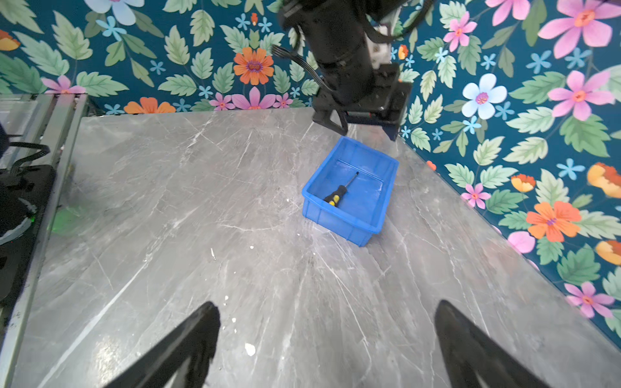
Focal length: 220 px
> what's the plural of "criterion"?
Criteria
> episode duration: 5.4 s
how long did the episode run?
5.4 s
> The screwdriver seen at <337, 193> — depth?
16.4 inches
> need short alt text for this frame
A black robot arm reaches over a blue bin on a grey marbled surface, with floral wallpaper behind.
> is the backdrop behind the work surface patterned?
Yes, it's patterned.
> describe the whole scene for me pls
A grey marble-look surface holds a blue plastic bin with a small yellow and black tool inside. A black robot arm comes in from the top, and dark blurry gripper fingers show at the bottom edge. Behind it all is dark teal wallpaper with colourful flowers and leaves, and there's some metal rail and black hardware at the left.
